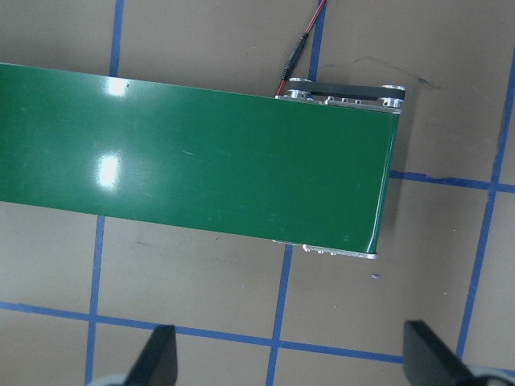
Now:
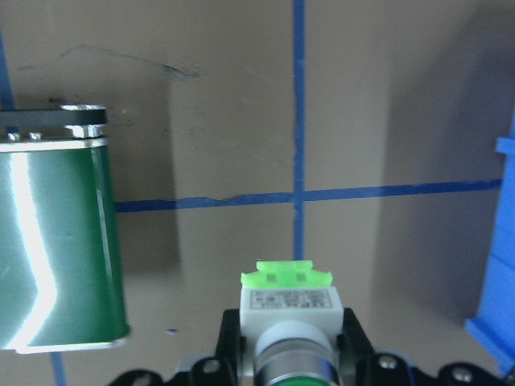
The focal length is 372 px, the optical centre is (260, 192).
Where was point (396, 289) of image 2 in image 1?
out of view
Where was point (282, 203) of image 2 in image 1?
[480, 190]
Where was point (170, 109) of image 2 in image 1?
[416, 108]
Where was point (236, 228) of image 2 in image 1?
[442, 202]
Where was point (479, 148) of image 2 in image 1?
out of view
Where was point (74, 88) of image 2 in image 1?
[357, 84]
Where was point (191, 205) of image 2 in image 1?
[414, 178]
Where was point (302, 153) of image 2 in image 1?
[502, 154]
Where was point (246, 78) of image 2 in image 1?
[473, 94]
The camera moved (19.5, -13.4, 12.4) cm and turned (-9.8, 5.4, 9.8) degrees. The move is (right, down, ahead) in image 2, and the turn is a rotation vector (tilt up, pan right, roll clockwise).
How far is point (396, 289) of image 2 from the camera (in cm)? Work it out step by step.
Same point in image 1: out of view, so can't triangulate
Depth by eye ≈ 37.9 cm
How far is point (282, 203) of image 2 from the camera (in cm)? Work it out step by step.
Same point in image 1: (480, 190)
Lens distortion: small
With the camera's turn undone = (480, 190) rotated by (9.8, -5.4, -9.8) degrees = (431, 94)
Shift in x = 431 - 282 = 149 px
Pixels from centre = 431 - 260 = 171 px
Depth = (focal length · move right - pixels from centre · move ahead) / shift = (372 · 19.5 - 171 · 12.4) / 149 = (7254 - 2120.4) / 149 = 5133.6 / 149 = 34.5 cm
